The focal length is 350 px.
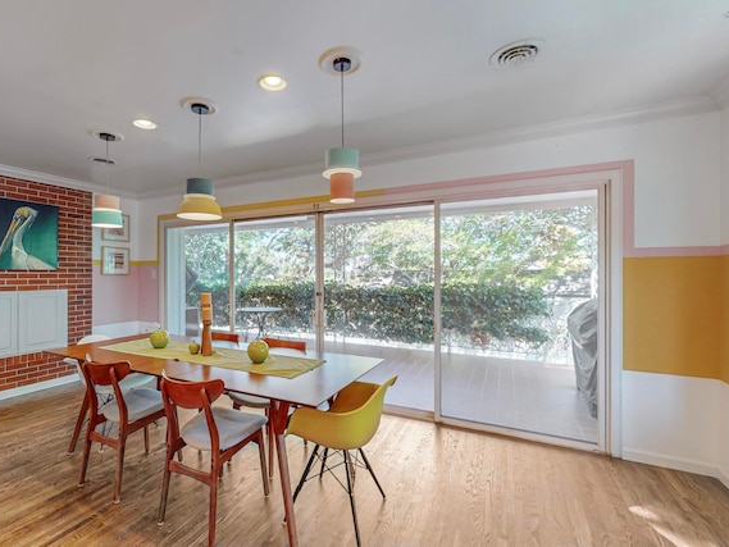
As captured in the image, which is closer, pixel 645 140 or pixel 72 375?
pixel 645 140

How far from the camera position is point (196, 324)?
4.74 meters

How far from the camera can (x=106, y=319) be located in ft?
15.2

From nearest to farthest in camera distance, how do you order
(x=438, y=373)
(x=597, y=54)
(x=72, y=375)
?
1. (x=597, y=54)
2. (x=438, y=373)
3. (x=72, y=375)

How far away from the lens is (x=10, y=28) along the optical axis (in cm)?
156

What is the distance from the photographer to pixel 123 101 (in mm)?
2254

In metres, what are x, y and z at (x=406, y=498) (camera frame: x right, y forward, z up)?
(0.25, 2.14, -1.36)

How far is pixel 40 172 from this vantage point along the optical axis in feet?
12.5

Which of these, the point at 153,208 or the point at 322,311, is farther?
the point at 153,208

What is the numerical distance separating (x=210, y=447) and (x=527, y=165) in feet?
9.76

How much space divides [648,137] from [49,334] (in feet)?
20.0

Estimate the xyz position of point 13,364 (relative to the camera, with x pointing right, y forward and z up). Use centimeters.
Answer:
(-385, 371, -100)

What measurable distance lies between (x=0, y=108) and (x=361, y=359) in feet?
9.84

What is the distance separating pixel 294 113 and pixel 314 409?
1977 mm

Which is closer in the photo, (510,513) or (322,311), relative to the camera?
(510,513)

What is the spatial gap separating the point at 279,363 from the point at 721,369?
288 centimetres

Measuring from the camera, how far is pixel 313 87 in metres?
2.14

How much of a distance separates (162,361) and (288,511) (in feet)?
4.18

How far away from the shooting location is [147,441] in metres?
2.63

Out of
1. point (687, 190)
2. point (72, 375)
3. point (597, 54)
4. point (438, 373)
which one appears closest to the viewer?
point (597, 54)

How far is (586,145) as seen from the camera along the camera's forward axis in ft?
8.98

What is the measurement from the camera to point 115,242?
4725 millimetres

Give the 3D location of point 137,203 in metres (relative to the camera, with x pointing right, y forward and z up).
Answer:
(-3.27, 4.94, 1.01)
